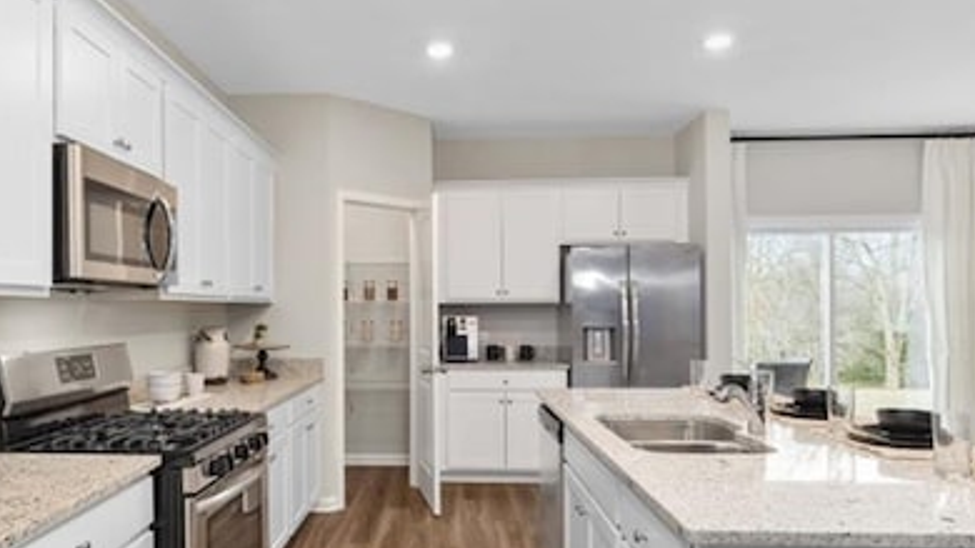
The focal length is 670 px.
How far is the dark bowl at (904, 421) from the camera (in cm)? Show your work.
Edge pixels: (876, 420), (932, 423)
Actual span ≈ 17.1 cm
Span in pixels = sqrt((932 - 876)^2 + (423 - 420)^2) = 56 px
Depth = focal length * actual span / span in pixels = 670 * 17.1 / 56 = 204.6 cm
